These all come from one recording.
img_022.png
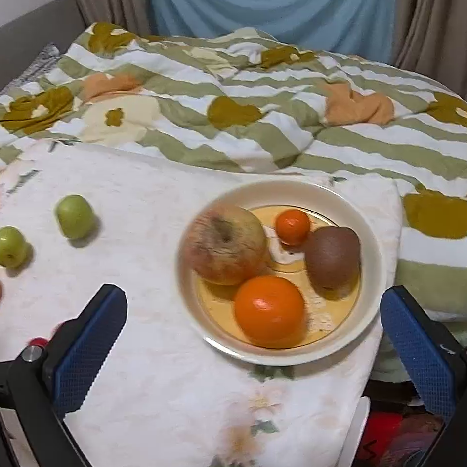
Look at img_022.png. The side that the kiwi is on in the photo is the right.
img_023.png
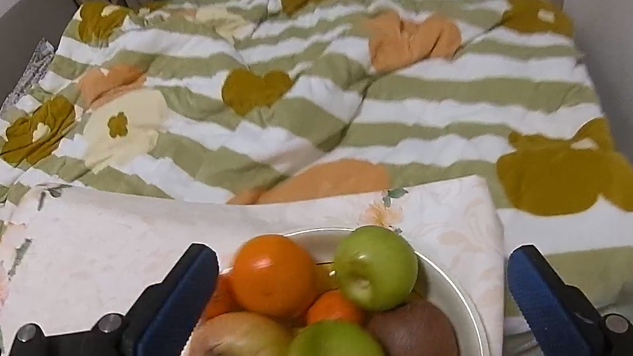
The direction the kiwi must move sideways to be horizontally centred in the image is left.
